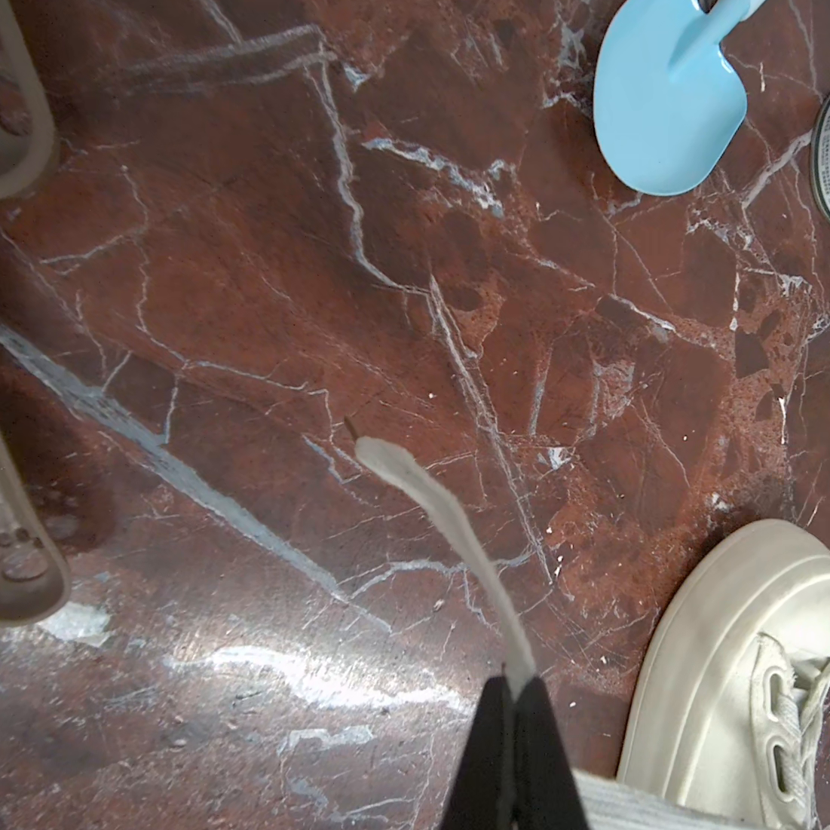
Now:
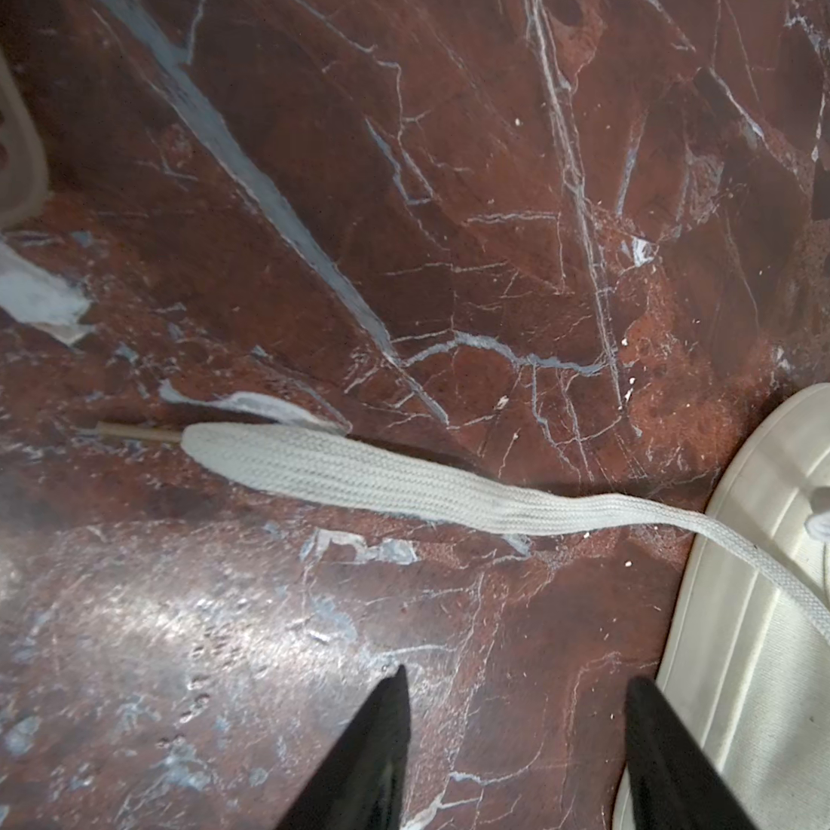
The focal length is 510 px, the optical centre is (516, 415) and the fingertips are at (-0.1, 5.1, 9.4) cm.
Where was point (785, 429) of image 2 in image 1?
[705, 588]
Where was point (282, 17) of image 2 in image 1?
[232, 389]
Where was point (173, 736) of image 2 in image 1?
out of view
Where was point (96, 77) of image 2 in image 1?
[104, 472]
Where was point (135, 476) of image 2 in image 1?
[149, 722]
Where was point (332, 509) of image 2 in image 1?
[299, 714]
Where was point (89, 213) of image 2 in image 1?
[106, 559]
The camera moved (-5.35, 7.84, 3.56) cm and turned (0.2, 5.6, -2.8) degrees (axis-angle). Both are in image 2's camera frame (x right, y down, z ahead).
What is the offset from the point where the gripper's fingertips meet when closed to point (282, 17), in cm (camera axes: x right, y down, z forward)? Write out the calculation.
Same point in image 1: (232, 389)
Lens distortion: small
With the camera's turn undone = (232, 389) rotated by (-0.2, -5.6, 2.8) degrees = (165, 373)
Parallax in y = 373 - 17 = 356 px
Pixels from centre = 373 - 415 = -42 px
Depth = (focal length × move down - pixels from centre × move ahead) / parallax = (510 × 7.84 - (-42) × 3.56) / 356 = (3998.4 - (-149.52)) / 356 = 4147.92 / 356 = 11.7 cm
Right of the camera ≈ -5.4 cm
Down from the camera ≈ -8.6 cm
From the fingertips = (right, down, depth) - fingertips = (-5.4, -8.6, 11.7) - (-0.1, 5.1, 9.4) = (-5.3, -13.7, 2.3) cm
Between the fingers? no
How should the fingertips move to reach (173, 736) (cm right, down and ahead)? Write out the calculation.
Same point in image 1: out of view, so can't triangulate
Depth ≈ 14.0 cm
Right of the camera ≈ -9.4 cm
Down from the camera ≈ 8.2 cm
From the fingertips = (right, down, depth) - fingertips = (-9.4, 8.2, 14.0) - (-0.1, 5.1, 9.4) = (-9.3, 3.1, 4.6) cm
Between the fingers? no
